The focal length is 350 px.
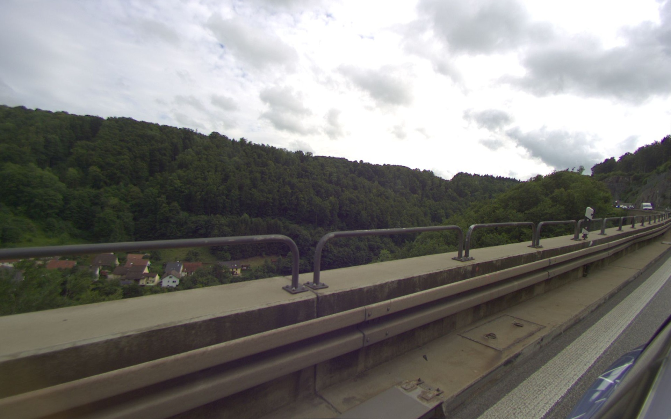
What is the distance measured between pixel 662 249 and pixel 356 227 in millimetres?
14160

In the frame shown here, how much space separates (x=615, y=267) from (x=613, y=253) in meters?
0.36

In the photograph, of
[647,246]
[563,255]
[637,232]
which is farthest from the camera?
[647,246]

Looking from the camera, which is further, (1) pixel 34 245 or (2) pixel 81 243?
(2) pixel 81 243

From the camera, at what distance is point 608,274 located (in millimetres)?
7194

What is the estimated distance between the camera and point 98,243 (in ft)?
5.62

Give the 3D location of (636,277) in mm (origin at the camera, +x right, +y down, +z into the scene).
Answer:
(6466, 1469, 7329)

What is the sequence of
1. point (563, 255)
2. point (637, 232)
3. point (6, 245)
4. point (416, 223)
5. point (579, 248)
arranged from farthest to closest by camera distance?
point (637, 232) → point (579, 248) → point (563, 255) → point (416, 223) → point (6, 245)

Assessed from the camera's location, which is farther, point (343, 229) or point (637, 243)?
point (637, 243)

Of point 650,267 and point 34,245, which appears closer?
point 34,245

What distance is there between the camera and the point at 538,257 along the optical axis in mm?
5267

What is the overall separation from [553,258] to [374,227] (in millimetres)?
3576

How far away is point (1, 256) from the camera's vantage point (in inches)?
59.6

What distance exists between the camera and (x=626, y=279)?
22.2ft

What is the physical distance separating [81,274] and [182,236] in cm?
1639

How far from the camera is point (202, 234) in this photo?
205 centimetres

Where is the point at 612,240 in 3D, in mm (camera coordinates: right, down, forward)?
(6832, 822, 8437)

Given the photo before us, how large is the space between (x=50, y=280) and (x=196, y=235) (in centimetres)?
1569

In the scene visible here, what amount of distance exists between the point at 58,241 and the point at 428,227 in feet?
9.65

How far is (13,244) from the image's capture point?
1537 mm

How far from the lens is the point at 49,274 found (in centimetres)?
1365

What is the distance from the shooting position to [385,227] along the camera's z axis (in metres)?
3.13

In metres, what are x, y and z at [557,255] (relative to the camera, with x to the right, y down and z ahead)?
(3.44, 0.72, 5.27)
